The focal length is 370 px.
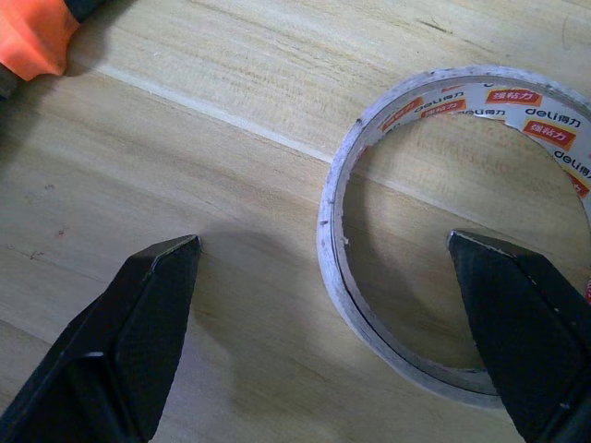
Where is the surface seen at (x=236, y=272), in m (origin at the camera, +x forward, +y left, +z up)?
(0.102, 0.015, -0.014)

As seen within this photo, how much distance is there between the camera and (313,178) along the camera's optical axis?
10.7 cm

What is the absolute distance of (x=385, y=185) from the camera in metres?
0.110

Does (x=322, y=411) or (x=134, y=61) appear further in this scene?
(x=134, y=61)

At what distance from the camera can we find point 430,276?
10.5 centimetres

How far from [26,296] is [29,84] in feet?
0.217

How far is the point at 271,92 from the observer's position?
0.113m

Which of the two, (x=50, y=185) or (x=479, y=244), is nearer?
(x=479, y=244)

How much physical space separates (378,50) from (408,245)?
6.3cm

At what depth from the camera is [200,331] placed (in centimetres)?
9.9

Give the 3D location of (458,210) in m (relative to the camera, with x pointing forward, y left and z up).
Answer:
(0.109, -0.050, 0.003)

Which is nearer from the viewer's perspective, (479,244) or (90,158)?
(479,244)

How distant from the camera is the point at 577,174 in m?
0.108

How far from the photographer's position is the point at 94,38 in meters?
0.117

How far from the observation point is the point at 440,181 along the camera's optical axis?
110 millimetres

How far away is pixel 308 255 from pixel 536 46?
0.325 ft

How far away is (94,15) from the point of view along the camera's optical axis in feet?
0.391

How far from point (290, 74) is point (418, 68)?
4.0cm

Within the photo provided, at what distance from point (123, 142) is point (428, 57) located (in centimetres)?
9.8

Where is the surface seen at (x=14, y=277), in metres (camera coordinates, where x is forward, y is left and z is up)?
(0.101, 0.077, -0.016)

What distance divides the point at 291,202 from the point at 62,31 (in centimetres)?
8.8
